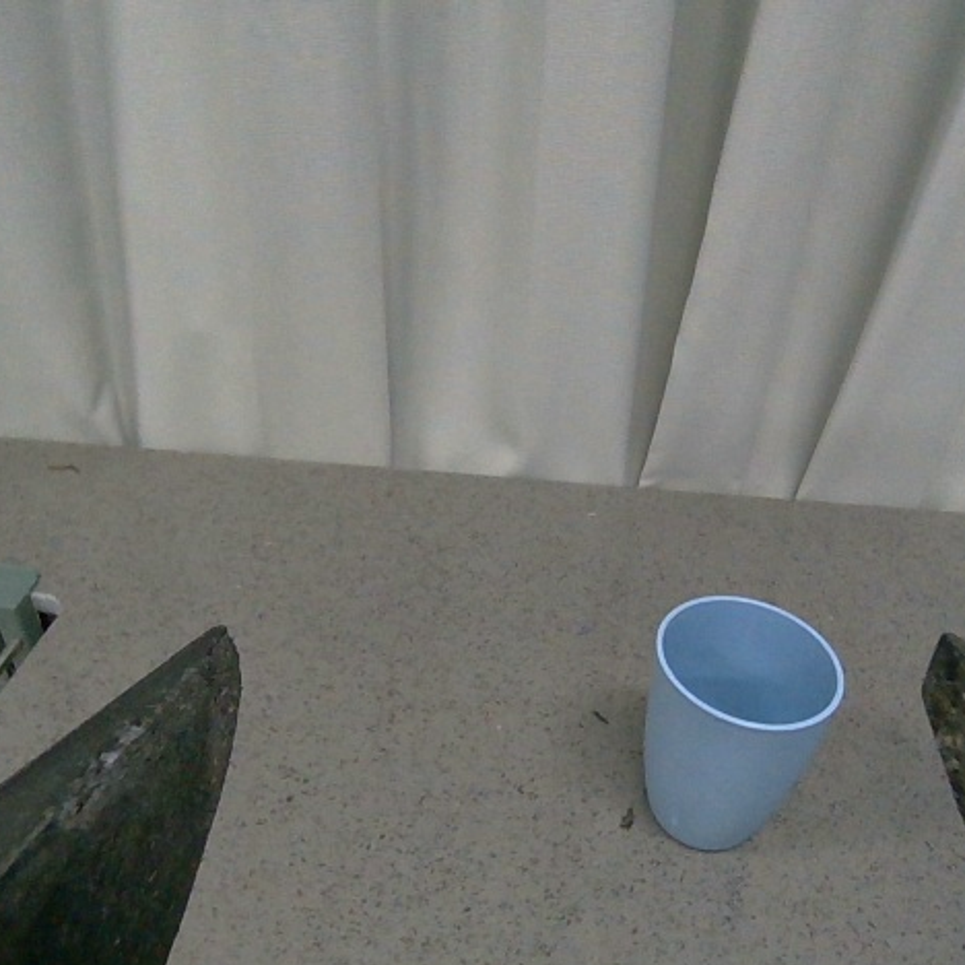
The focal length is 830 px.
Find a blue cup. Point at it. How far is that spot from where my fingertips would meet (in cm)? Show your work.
Where the fingertips would meet: at (583, 656), depth ≈ 10.2 cm
Blue cup: at (745, 691), depth ≈ 40.0 cm
Forward = object depth - fingertip depth = 40.0 - 10.2 = 29.8 cm
Right of the fingertips ≈ 10.9 cm
Down from the fingertips ≈ 7.2 cm
Distance = √(forward² + right² + down²) = √(29.8² + 10.9² + 7.2²) = 32.5 cm
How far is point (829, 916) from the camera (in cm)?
36.6
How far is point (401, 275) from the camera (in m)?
0.59
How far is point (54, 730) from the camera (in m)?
0.43
